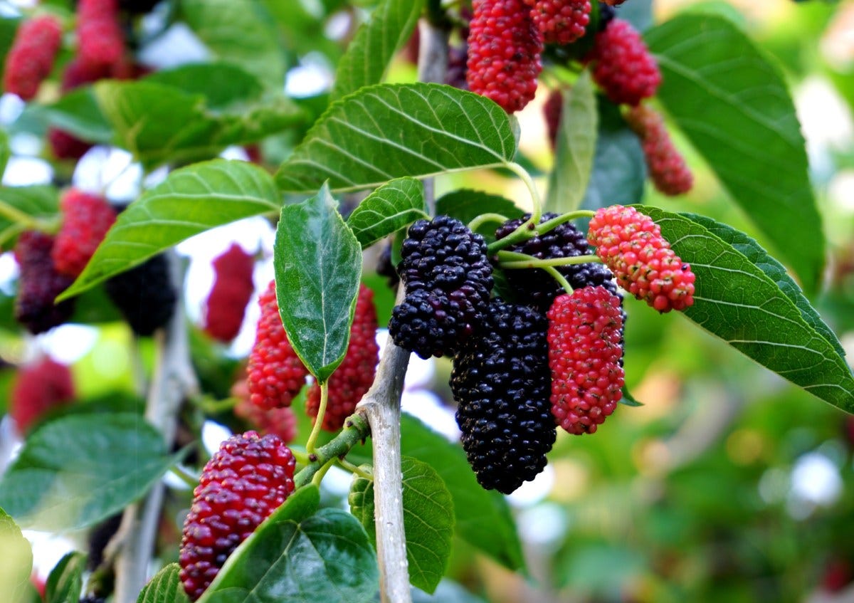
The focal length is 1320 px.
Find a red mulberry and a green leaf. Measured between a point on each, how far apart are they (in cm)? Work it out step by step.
Red mulberry: at (231, 503), depth ≈ 17.5 cm
Green leaf: at (744, 129), depth ≈ 27.1 cm
Gap in the image plane ≈ 11.0 cm
Depth gap = 27.1 − 17.5 = 9.6 cm
Distance = √(gap in the image plane² + depth gap²) = √(11.0² + 9.6²) = 14.6 cm
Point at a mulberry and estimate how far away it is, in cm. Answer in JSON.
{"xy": [505, 396], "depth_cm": 18.9}
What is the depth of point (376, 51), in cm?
23.0
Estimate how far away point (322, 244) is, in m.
0.193
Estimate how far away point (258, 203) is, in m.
0.229
